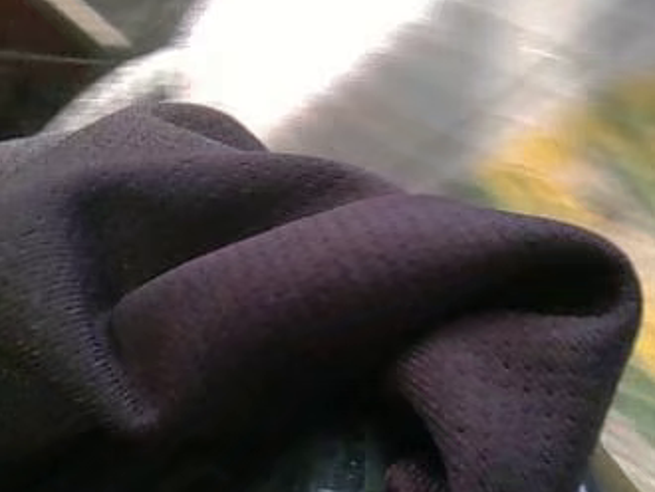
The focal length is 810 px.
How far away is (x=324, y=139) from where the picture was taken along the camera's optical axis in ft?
0.674

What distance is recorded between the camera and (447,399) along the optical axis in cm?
6.0

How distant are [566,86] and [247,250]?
11.0cm

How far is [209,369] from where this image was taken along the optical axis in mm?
66

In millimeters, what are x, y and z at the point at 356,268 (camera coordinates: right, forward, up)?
(2, 63, -2)

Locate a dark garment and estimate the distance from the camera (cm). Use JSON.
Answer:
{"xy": [96, 371], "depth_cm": 7.0}

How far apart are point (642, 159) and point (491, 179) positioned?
0.033 meters

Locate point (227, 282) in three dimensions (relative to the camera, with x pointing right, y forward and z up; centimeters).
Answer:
(-0.8, 6.5, -0.3)

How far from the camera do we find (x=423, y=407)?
0.061 meters

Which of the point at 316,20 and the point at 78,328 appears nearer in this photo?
the point at 78,328

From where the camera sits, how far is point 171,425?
7.0 cm

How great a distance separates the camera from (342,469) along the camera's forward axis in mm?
63

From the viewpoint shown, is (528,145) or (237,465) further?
(528,145)

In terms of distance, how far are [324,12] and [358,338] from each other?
5.81 inches

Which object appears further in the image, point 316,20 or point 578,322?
point 316,20

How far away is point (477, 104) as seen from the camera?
0.568 feet

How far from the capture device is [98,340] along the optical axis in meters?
0.070
